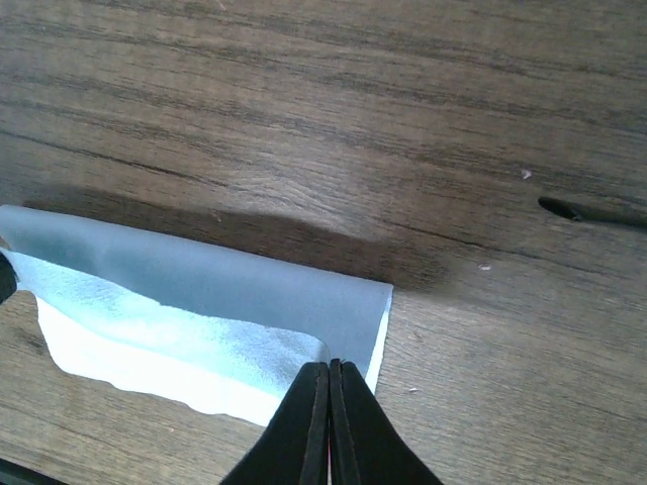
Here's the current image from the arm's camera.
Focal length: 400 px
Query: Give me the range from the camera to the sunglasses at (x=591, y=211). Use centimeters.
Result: The sunglasses at (x=591, y=211) sits about 10.0 centimeters away.
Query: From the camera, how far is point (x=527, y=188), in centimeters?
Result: The camera is 10.2 centimeters from point (x=527, y=188).
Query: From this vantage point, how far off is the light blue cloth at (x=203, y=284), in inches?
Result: Approximately 4.8 inches.
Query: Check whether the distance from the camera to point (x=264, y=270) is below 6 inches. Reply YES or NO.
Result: YES.
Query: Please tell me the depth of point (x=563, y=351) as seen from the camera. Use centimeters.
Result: It's 11.4 centimeters away.
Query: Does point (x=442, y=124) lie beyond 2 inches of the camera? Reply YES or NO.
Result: YES.
